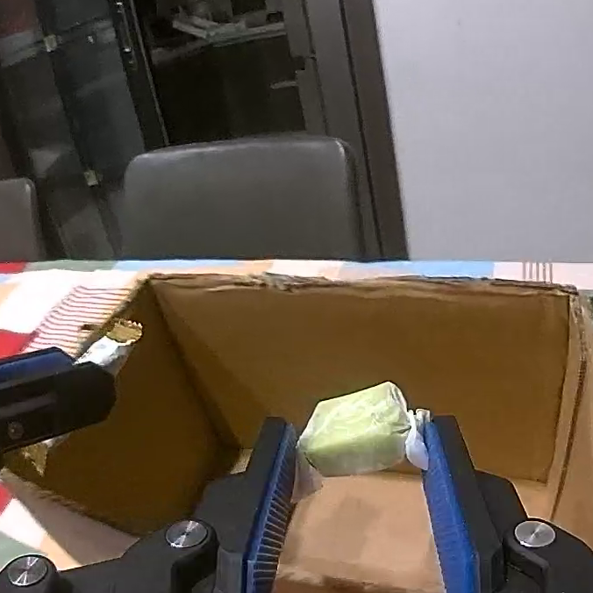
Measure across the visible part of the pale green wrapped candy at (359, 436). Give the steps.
True size ≈ 2.0 cm
Opposite edges: (350, 394), (367, 473)
Apparent size = √((367 − 350)² + (473 − 394)²) = 81 px
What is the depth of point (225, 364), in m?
0.314
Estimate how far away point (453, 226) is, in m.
1.399
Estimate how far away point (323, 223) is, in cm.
63.6
